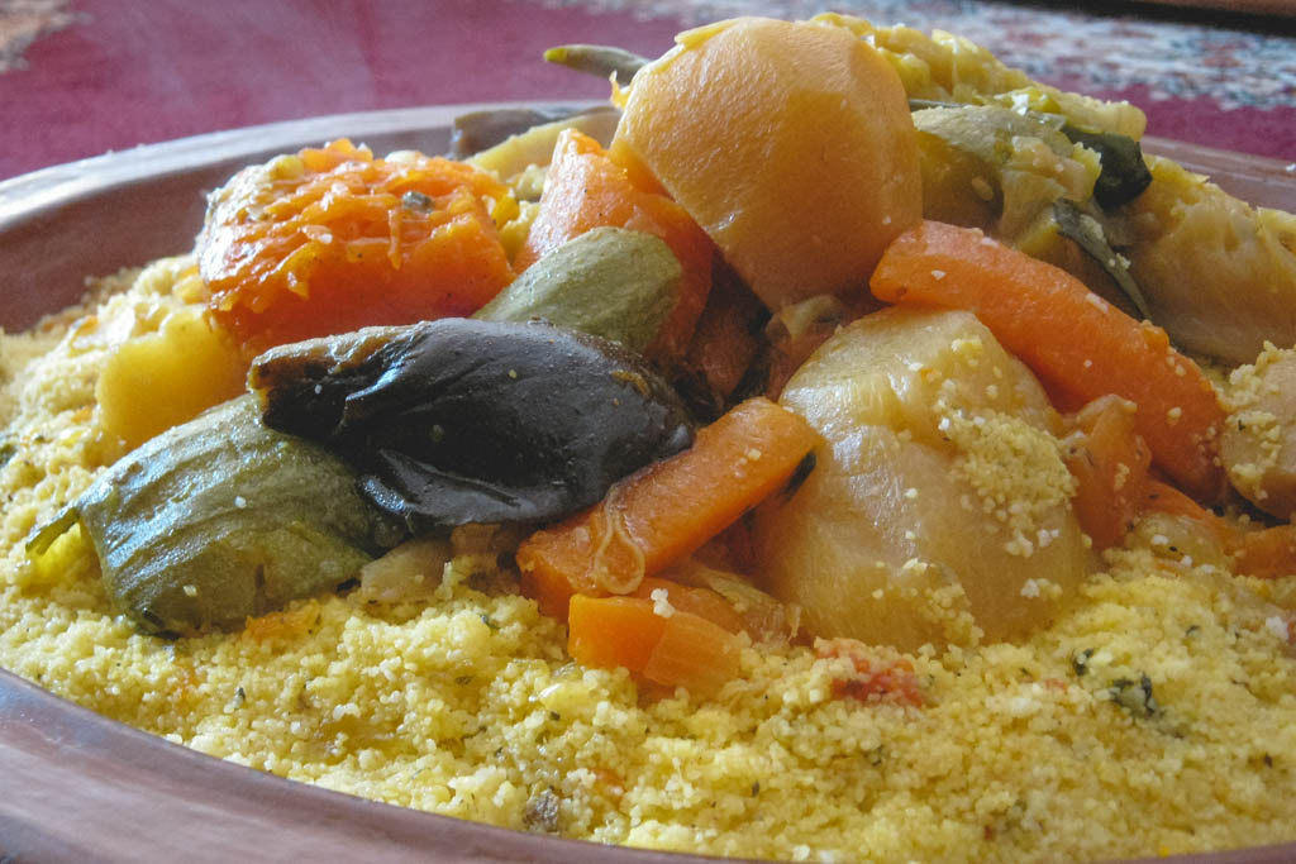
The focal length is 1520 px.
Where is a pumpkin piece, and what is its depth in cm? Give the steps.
Location: (349, 244)
Edge pixels: (200, 259), (514, 213)
Size in the image = √((514 − 200)² + (259 − 213)²) = 317 px
Physical size ≈ 7.2 cm
Depth = focal length × physical size ÷ size in the image = 1520 × 7.2 ÷ 317 = 34.5 cm
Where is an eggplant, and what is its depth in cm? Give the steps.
Location: (475, 416)
Edge pixels: (253, 388), (689, 435)
Size in the image = √((689 − 253)² + (435 − 388)²) = 439 px
Physical size ≈ 8.7 cm
Depth = focal length × physical size ÷ size in the image = 1520 × 8.7 ÷ 439 = 30.1 cm
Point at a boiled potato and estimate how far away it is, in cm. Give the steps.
Location: (923, 490)
Edge pixels: (910, 311), (935, 643)
Size in the image = √((935 − 910)² + (643 − 311)²) = 333 px
Physical size ≈ 6.5 cm
Depth = focal length × physical size ÷ size in the image = 1520 × 6.5 ÷ 333 = 29.7 cm
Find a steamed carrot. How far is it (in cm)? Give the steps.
Location: (1067, 338)
Edge pixels: (901, 234), (1225, 478)
Size in the image = √((1225 − 901)² + (478 − 234)²) = 406 px
Physical size ≈ 8.6 cm
Depth = focal length × physical size ÷ size in the image = 1520 × 8.6 ÷ 406 = 32.2 cm
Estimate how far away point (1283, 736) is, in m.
0.27
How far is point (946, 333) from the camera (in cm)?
31.1
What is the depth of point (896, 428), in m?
0.30
